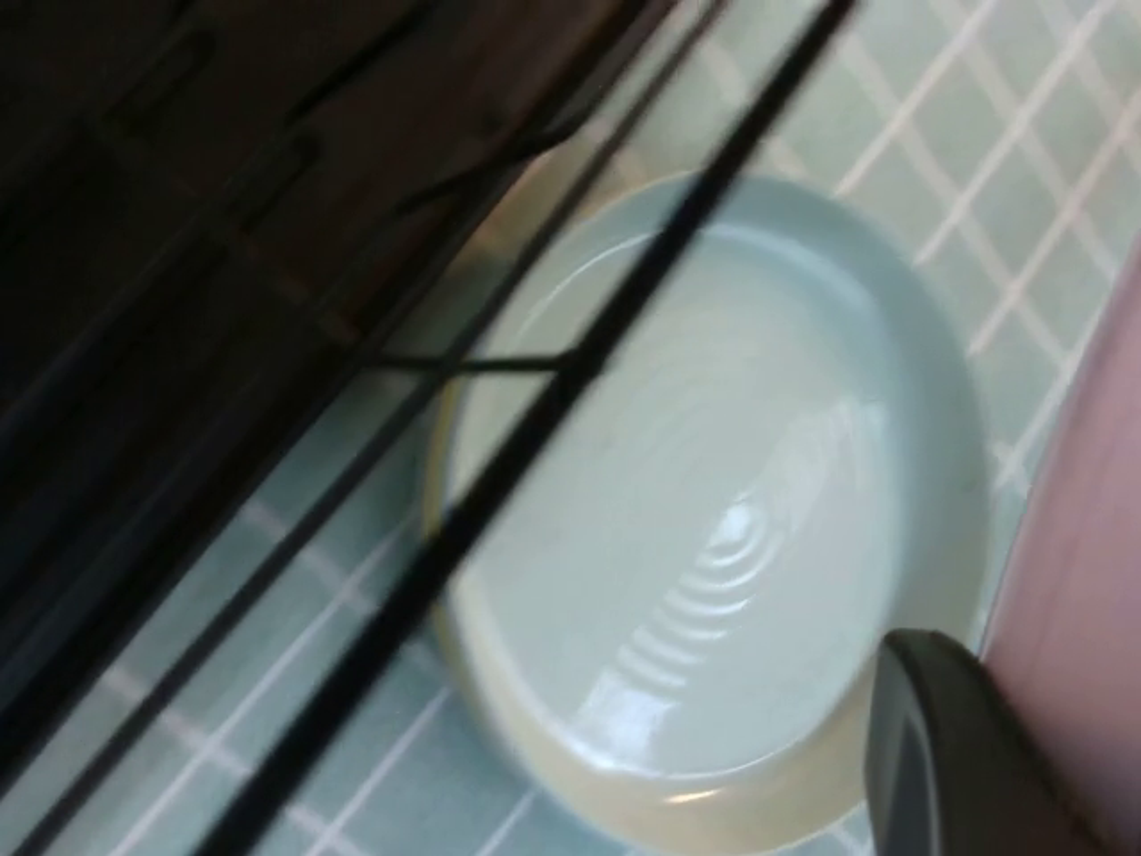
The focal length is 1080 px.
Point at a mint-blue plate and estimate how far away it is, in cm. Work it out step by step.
Pixel: (714, 502)
Endpoints: (572, 808), (932, 299)
Apparent size = √((932 - 572)² + (808 - 299)²) = 623 px
Real size ≈ 18.0 cm
Distance from the camera = focal length · real size / apparent size = 1080 · 18.0 / 623 = 31.2 cm
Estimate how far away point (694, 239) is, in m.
0.30
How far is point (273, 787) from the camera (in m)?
0.26
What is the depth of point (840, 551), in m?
0.33
